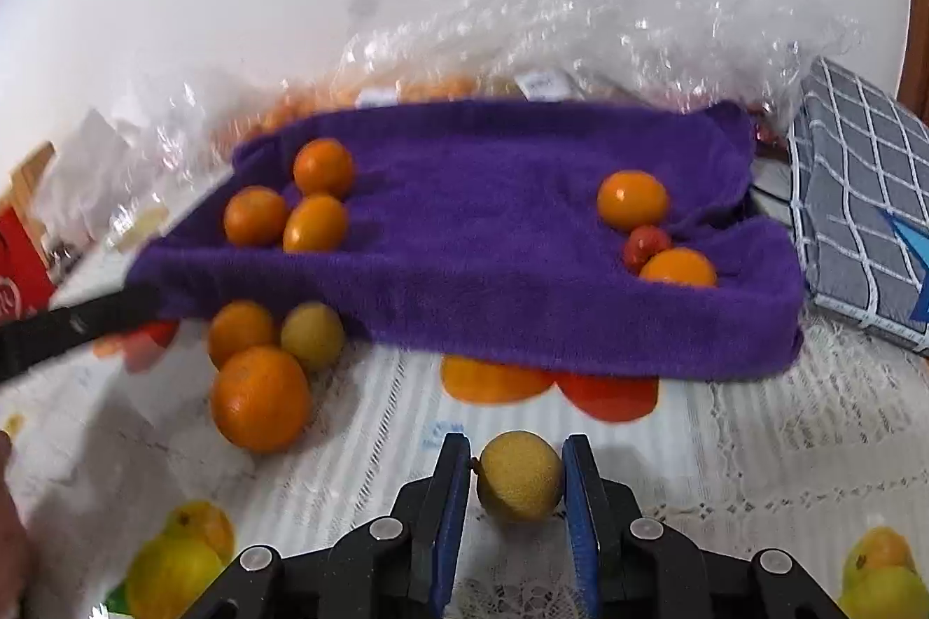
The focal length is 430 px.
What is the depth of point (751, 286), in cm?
16.1
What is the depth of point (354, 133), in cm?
30.8
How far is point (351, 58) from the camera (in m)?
0.356
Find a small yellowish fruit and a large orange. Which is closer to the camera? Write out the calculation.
Small yellowish fruit: pixel (520, 475), depth: about 10.4 cm
Large orange: pixel (261, 398), depth: about 12.6 cm
Compare the depths: 10.4 < 12.6
Closer: small yellowish fruit
